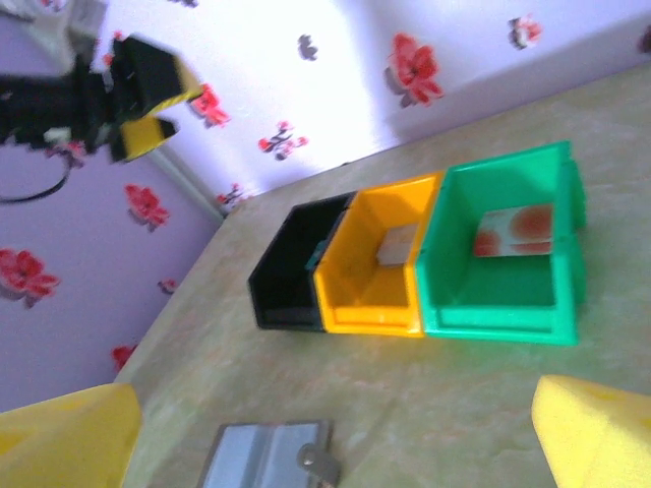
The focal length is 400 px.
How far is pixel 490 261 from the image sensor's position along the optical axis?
0.402 meters

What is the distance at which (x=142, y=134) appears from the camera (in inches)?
16.76

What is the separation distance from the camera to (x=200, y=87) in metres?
0.350

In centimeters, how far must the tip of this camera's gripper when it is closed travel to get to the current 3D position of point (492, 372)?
28.5

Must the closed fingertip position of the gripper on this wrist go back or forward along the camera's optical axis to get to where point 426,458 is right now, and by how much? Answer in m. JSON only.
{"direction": "forward", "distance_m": 0.222}

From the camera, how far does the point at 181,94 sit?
0.333 metres

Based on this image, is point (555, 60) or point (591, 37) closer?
point (591, 37)

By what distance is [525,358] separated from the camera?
12.79 inches

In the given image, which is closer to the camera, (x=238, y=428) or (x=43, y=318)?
(x=238, y=428)

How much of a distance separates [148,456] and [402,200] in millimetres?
462

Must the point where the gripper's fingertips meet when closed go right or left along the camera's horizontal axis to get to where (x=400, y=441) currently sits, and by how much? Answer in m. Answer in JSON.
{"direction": "right", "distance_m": 0.060}

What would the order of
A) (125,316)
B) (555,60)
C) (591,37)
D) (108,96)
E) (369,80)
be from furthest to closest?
1. (125,316)
2. (369,80)
3. (555,60)
4. (591,37)
5. (108,96)

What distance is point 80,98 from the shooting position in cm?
32.9

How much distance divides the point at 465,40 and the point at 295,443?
0.558 metres

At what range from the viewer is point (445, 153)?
23.92 inches

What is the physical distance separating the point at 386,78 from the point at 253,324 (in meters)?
0.436

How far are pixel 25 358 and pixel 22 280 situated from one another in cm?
13.7

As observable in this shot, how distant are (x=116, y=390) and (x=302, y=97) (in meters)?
0.690

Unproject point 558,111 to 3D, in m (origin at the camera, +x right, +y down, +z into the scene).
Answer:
(0.306, -0.177, 0.520)

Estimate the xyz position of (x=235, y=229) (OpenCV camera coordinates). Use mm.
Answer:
(-206, -34, 878)

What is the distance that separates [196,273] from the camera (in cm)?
82.9

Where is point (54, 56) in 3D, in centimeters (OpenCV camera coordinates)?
(-55.4, -38.1, 79.2)

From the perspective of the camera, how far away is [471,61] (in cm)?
56.9

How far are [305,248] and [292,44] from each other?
13.32 inches

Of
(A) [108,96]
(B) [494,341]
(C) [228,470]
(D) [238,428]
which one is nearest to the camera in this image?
(A) [108,96]

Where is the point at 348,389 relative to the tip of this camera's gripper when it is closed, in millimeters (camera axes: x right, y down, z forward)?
(19, 112, 312)
